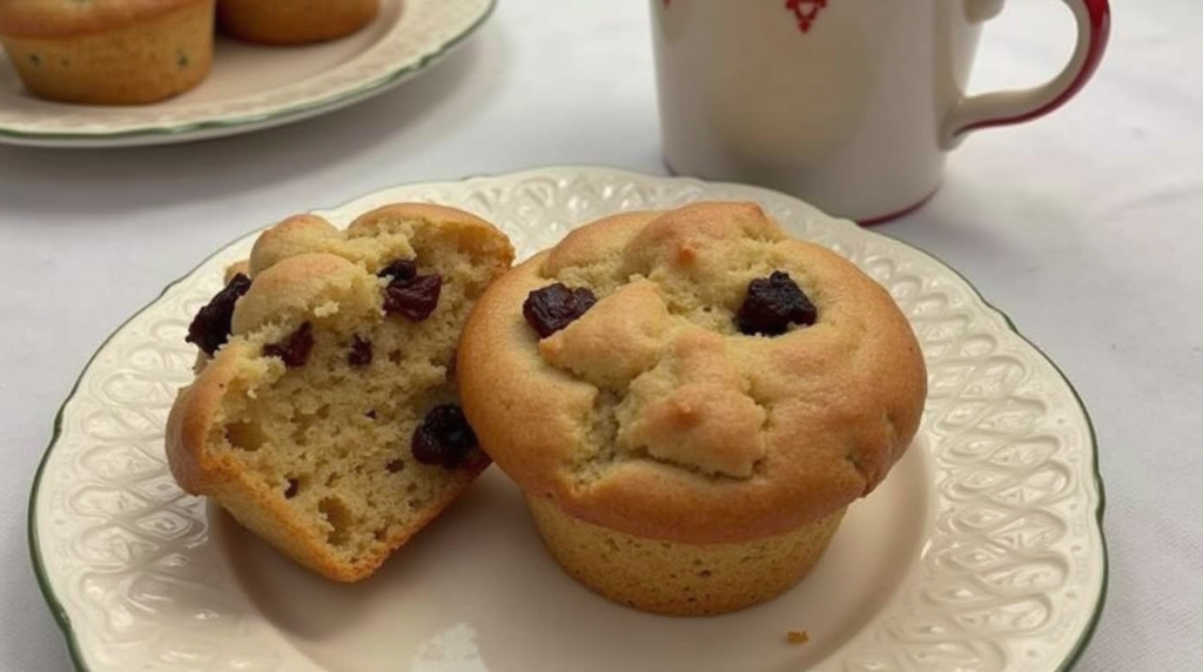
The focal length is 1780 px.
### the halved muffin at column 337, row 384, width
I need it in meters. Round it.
0.07m.

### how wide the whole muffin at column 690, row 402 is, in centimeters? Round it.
8cm.

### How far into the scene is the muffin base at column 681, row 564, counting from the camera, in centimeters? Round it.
32cm.

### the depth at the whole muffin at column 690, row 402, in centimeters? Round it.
30cm.

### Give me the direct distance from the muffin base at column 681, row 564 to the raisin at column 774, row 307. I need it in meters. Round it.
0.05m.

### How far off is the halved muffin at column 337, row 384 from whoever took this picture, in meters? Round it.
0.34m.

